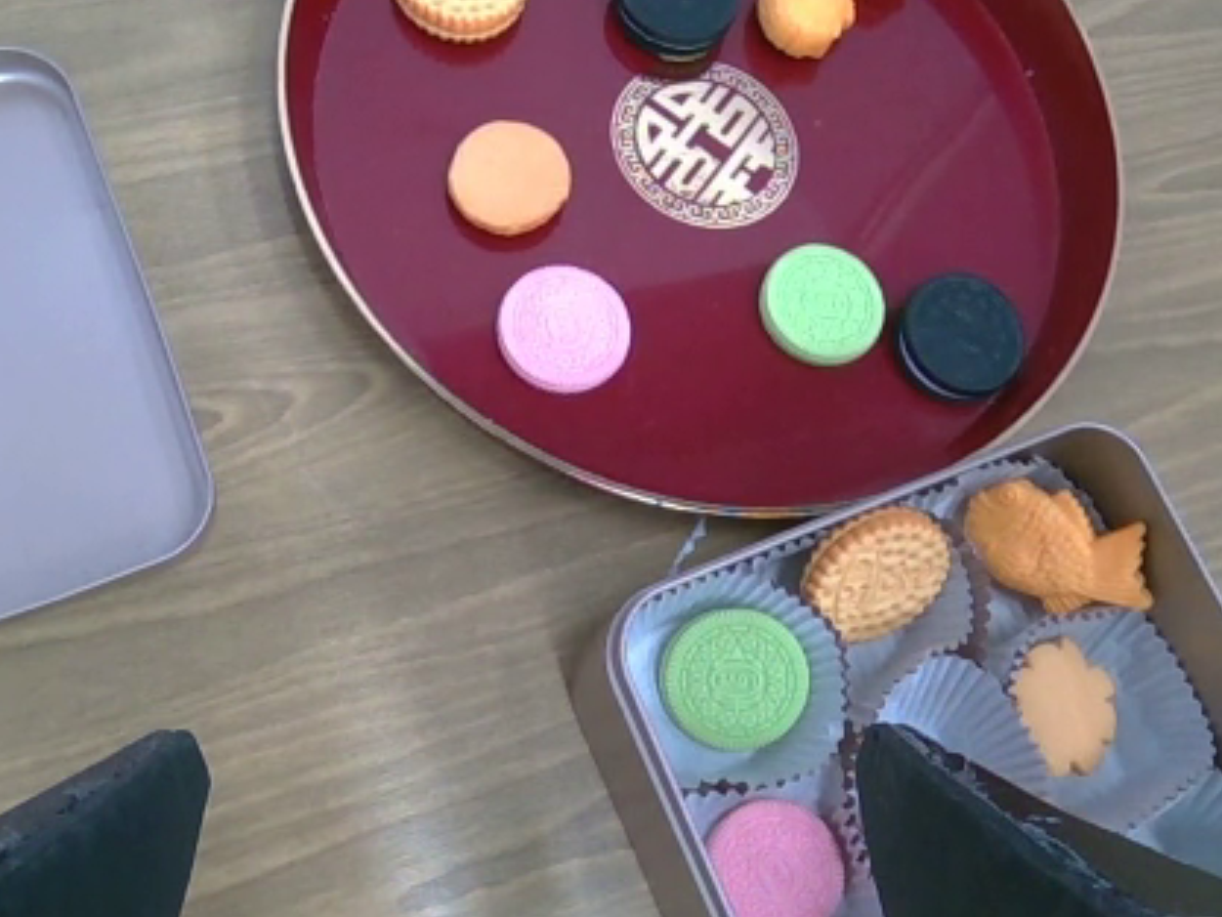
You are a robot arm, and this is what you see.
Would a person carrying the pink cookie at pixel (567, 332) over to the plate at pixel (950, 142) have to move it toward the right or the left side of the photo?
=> right
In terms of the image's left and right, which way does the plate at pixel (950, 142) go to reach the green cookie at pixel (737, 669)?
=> left
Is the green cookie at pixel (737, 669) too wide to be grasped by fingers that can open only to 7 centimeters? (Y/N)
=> N
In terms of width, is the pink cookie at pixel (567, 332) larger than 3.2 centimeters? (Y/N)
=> Y
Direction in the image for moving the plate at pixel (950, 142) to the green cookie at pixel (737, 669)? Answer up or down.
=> down
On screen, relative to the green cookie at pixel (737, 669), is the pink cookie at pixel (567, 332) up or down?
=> up
